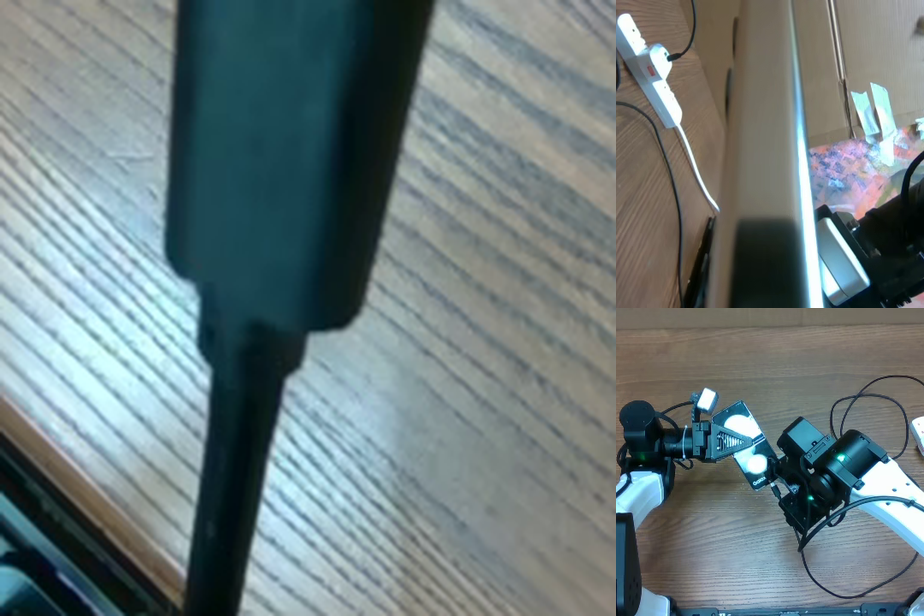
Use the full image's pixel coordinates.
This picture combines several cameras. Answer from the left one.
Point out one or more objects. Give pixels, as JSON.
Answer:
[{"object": "charger cable", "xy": [234, 503]}]

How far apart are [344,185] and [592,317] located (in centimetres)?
19.4

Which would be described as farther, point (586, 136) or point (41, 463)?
point (41, 463)

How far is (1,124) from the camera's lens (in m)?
0.282

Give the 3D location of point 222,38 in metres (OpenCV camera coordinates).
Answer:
(-0.006, -0.019, 0.069)

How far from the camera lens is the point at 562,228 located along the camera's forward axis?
0.816 feet

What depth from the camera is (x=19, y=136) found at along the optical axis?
281 millimetres

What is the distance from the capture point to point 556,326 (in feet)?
0.843

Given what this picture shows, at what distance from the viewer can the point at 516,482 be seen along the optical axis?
273mm

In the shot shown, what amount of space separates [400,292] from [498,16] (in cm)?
7.3

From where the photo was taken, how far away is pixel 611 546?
0.272 m

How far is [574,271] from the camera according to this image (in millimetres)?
251

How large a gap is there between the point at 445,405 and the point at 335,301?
0.199 metres

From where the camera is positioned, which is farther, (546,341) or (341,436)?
(341,436)

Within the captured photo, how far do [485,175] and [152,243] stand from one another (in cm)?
9.4

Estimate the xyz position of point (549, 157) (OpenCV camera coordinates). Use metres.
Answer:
(0.057, -0.036, 0.244)

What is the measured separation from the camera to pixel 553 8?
23.4 centimetres

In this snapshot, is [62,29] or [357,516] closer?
[62,29]
